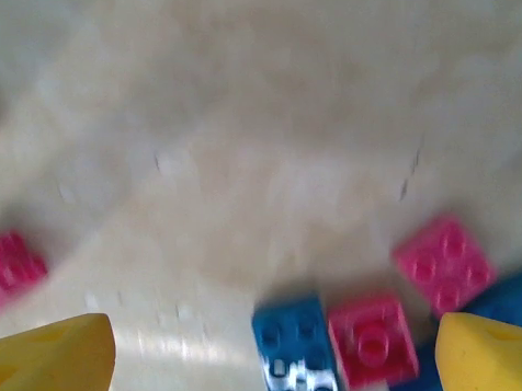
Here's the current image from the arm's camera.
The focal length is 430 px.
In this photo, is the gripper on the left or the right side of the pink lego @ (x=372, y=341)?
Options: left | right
left
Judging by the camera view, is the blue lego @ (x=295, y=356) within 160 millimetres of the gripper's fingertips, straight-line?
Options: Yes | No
Yes
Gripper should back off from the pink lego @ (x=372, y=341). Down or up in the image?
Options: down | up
up
